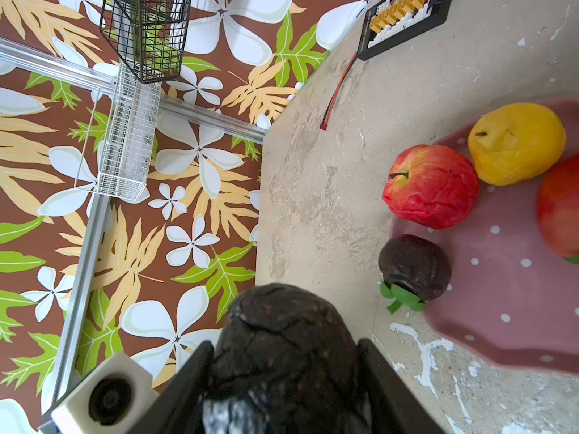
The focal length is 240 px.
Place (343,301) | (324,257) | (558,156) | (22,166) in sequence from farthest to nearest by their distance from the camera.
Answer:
(22,166)
(324,257)
(343,301)
(558,156)

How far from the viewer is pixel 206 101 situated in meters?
0.717

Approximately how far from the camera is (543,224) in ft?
0.523

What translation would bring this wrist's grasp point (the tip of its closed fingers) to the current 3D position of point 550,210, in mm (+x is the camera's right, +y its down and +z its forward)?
(164, -54, 60)

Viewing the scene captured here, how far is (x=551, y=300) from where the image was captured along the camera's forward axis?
0.600 ft

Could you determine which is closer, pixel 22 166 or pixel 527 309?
pixel 527 309

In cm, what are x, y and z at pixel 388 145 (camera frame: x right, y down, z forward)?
(13.8, -9.3, 34.4)

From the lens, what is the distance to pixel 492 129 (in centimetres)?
17.7

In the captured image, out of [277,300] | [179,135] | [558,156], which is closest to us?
[277,300]

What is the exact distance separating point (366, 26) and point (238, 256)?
601mm

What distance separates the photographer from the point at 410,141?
31.4cm

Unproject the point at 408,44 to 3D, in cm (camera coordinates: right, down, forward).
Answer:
(16.2, -22.0, 33.8)

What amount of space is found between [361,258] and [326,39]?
44.7cm

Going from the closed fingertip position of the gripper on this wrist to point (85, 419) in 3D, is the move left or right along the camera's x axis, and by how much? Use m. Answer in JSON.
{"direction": "left", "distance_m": 0.095}

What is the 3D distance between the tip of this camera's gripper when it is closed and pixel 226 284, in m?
0.656

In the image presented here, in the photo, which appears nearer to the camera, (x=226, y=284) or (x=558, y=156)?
(x=558, y=156)

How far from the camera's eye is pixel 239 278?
0.734m

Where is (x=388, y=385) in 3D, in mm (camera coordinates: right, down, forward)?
(29, 46, 72)

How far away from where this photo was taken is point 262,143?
0.858 metres

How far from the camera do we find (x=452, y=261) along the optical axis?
0.243 metres

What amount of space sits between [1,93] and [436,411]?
3.172ft

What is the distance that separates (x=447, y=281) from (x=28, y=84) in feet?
2.988

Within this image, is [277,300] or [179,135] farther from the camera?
[179,135]

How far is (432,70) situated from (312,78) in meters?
0.322

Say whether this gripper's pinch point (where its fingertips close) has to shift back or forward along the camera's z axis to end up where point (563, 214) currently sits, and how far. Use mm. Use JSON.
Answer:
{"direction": "forward", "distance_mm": 54}

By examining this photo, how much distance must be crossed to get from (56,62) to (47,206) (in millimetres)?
327

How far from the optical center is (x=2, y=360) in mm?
470
